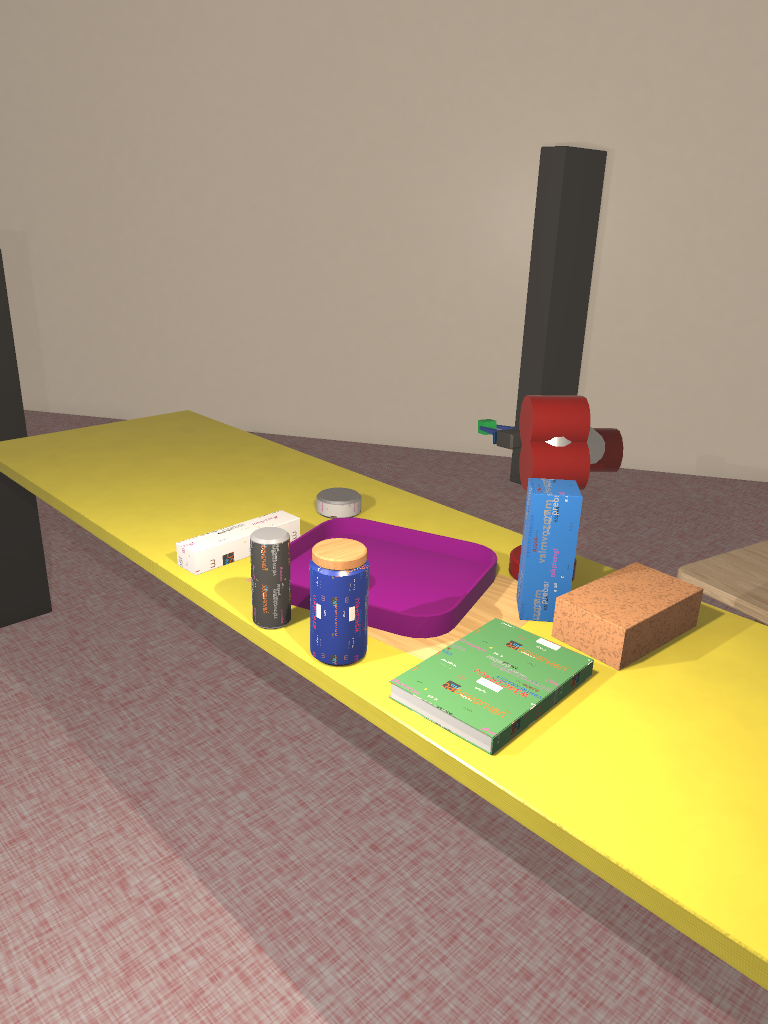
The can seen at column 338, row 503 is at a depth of 1.44 meters.
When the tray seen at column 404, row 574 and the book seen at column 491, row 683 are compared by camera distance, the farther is the tray.
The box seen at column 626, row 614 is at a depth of 1.02 meters.
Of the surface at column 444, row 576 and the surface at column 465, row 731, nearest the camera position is the surface at column 465, row 731.
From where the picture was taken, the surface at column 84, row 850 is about 1.65 meters away.
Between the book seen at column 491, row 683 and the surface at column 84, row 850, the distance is 1.16 meters.
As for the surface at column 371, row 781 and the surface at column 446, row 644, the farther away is the surface at column 371, row 781.
